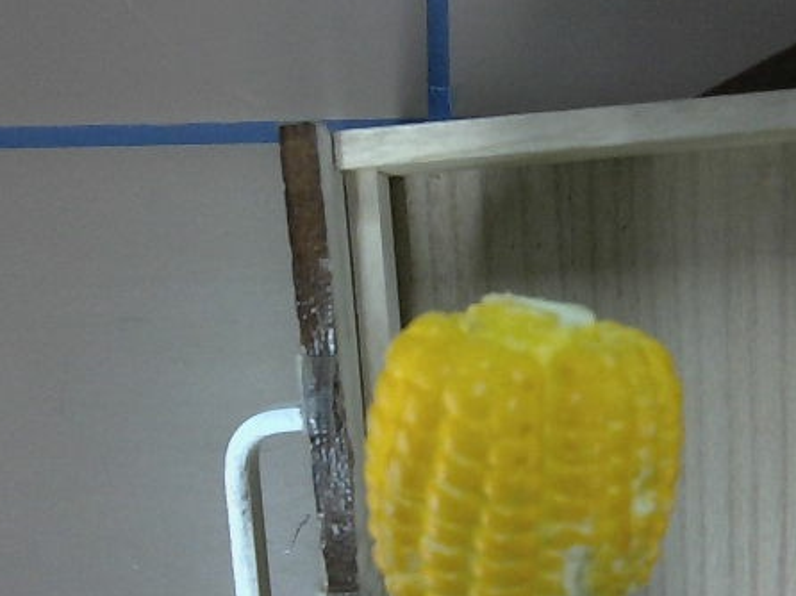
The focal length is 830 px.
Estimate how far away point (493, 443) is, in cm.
11.9
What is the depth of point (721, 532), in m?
0.279
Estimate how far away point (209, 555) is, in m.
0.409
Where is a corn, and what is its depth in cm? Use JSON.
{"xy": [525, 418], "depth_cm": 11.9}
